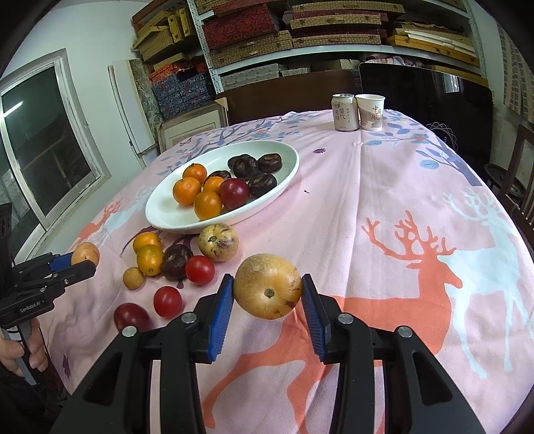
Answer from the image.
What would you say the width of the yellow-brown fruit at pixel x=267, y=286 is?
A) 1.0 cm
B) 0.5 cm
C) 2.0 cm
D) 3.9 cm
D) 3.9 cm
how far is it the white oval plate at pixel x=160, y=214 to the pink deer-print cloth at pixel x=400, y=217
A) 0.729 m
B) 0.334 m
B) 0.334 m
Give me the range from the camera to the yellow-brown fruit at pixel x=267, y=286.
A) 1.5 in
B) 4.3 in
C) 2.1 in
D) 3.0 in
B) 4.3 in
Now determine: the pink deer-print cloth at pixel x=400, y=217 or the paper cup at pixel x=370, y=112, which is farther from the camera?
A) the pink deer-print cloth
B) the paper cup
B) the paper cup
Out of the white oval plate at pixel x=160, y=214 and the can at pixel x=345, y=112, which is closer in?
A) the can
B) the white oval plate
B) the white oval plate
